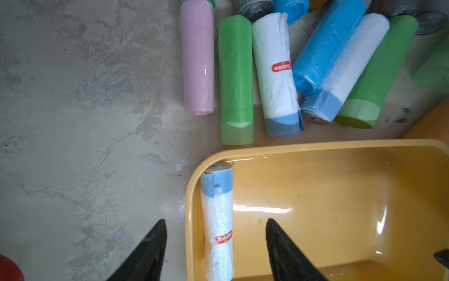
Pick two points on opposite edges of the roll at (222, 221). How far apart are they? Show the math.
Physical span ≈ 3.9 cm
Endpoints: (204, 221), (233, 221)
Apparent span = 233 - 204 = 29 px
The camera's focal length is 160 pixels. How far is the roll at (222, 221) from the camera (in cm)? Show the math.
Depth = focal length * physical span / apparent span = 160 * 3.9 / 29 = 21.5 cm
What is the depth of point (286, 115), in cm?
20.6
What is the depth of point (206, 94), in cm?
20.0
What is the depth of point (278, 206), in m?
0.256
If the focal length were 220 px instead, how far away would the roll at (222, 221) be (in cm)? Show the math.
Depth = focal length * physical span / apparent span = 220 * 3.9 / 29 = 29.6 cm
